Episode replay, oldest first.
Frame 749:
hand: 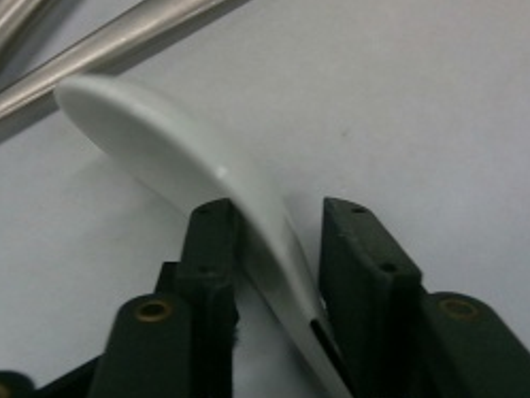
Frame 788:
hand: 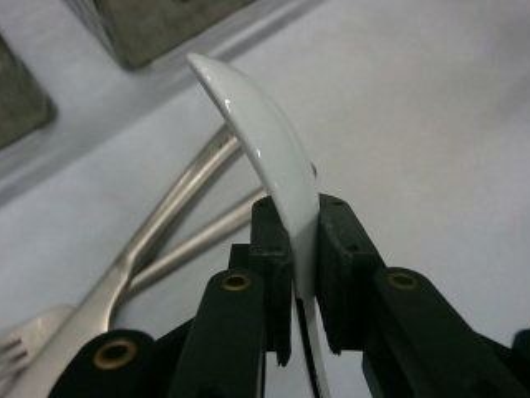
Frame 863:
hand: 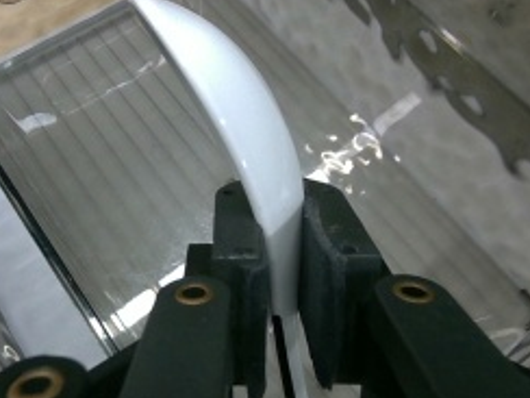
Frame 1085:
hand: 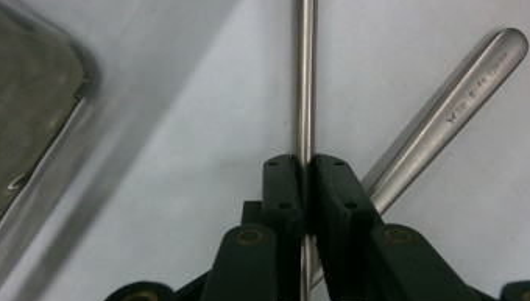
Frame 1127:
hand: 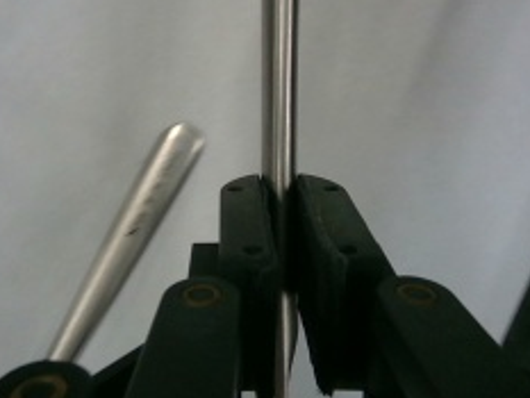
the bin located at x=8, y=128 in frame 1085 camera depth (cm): 8.4
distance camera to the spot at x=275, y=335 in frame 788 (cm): 7.7
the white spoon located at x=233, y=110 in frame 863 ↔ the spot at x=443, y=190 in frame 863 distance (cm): 15.7
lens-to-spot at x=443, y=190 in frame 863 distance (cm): 21.9
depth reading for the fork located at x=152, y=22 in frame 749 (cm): 11.7
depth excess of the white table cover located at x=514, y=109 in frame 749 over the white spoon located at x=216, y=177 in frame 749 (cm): 3.2
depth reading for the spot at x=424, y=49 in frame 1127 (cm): 16.9
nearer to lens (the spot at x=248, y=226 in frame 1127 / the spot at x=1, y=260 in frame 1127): spot at x=248, y=226 in frame 1127
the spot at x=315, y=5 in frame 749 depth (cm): 12.1
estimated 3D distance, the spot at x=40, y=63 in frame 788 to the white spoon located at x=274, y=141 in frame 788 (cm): 17.4
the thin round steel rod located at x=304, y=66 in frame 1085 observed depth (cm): 11.0
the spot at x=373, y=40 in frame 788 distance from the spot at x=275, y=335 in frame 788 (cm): 20.8
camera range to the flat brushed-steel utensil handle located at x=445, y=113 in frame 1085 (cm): 11.1
